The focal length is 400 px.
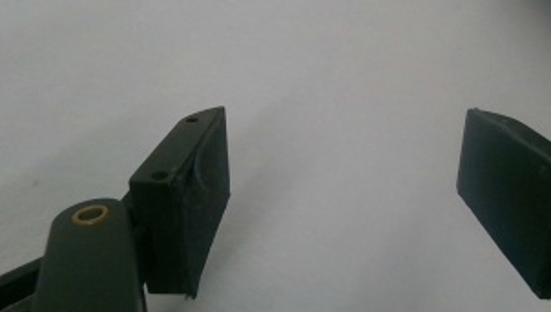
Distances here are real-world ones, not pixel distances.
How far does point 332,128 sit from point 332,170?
0.066ft

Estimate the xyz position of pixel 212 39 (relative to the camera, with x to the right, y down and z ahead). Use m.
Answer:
(-0.027, -0.051, 0.172)

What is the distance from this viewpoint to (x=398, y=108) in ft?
0.621

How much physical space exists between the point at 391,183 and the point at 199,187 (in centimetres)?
10.9

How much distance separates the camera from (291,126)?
0.166m

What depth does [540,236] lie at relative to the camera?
0.074 meters

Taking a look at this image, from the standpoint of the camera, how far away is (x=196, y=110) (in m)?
0.156

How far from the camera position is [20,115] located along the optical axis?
0.136m

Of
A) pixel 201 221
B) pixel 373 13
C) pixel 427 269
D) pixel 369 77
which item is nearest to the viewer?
pixel 201 221

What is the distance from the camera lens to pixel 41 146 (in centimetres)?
13.4

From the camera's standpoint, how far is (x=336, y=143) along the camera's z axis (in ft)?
0.558

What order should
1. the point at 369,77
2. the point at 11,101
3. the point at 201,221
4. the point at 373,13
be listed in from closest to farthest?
the point at 201,221 < the point at 11,101 < the point at 369,77 < the point at 373,13

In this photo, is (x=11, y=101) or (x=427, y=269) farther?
(x=427, y=269)

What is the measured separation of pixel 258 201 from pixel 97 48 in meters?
0.085

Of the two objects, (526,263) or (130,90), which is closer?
(526,263)

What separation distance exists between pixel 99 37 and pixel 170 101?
0.038 metres

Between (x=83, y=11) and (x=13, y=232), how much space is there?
0.287 feet

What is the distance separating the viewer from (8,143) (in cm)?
13.2

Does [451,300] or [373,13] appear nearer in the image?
[451,300]

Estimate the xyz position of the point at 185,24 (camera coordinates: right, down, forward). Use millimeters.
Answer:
(-39, -57, 171)

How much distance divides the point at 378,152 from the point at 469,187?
72 mm

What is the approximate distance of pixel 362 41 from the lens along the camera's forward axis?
20.1cm

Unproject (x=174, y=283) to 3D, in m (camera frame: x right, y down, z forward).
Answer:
(-0.019, 0.024, 0.077)
